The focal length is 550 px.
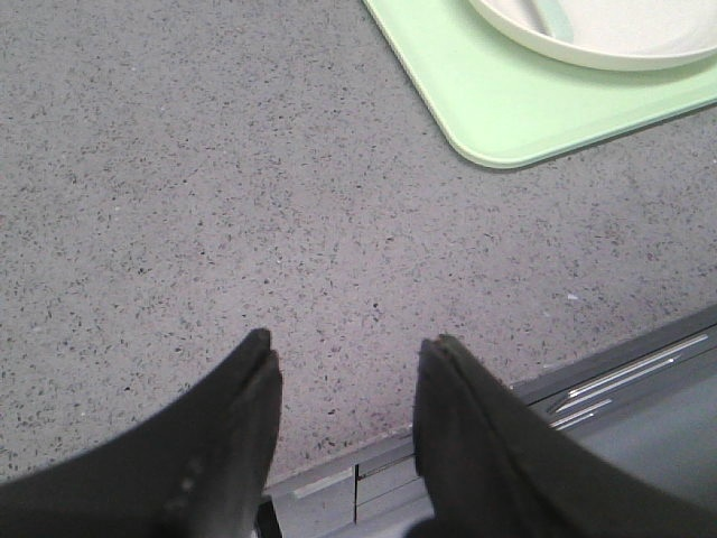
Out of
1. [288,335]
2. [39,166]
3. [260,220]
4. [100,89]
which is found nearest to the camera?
[288,335]

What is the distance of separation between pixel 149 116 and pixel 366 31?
6.39 inches

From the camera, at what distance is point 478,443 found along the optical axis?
3.39 inches

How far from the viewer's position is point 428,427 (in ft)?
0.37

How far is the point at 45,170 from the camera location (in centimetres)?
33.4

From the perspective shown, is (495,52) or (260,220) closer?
(260,220)

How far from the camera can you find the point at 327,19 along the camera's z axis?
0.40 meters

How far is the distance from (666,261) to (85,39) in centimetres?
40.4

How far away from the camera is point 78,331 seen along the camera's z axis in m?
0.28

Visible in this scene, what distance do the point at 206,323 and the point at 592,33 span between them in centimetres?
32.6

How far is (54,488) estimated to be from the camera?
64mm

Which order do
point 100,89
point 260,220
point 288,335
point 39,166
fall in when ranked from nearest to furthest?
point 288,335, point 260,220, point 39,166, point 100,89

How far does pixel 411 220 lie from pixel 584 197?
10.3cm

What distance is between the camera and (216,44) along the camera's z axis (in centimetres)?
39.1

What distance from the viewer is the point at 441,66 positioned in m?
0.38

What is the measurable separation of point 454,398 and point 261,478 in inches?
1.56

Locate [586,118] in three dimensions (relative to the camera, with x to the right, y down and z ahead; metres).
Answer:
(0.145, -0.080, 0.352)

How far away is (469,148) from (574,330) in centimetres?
12.1

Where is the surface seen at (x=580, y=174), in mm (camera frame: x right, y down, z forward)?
(133, -42, 331)

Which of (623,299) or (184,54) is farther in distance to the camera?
(184,54)

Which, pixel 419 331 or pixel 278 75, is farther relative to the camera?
pixel 278 75

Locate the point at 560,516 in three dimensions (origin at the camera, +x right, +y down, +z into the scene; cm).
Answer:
(2.3, 3.1, 6.3)

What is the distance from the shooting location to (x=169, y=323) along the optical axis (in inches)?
11.14
